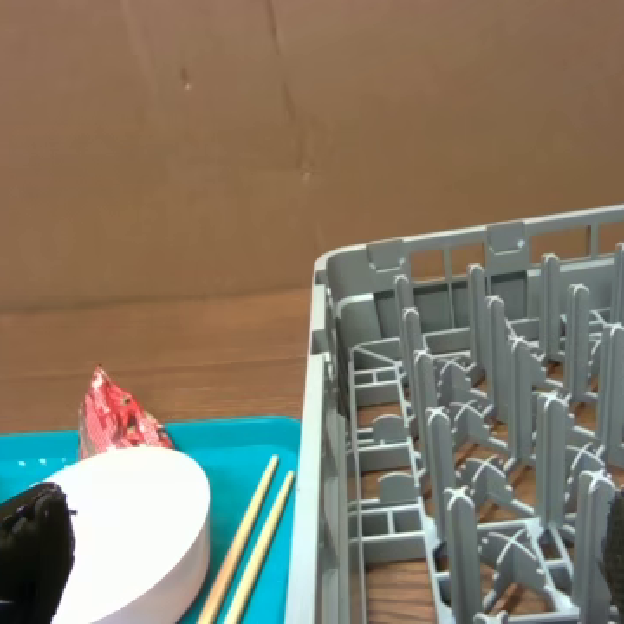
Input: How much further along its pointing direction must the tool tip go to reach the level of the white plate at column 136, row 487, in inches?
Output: 7.5
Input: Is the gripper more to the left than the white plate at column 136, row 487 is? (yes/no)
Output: no
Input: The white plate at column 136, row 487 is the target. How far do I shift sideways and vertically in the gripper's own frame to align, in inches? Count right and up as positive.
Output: [-4.8, -6.6]
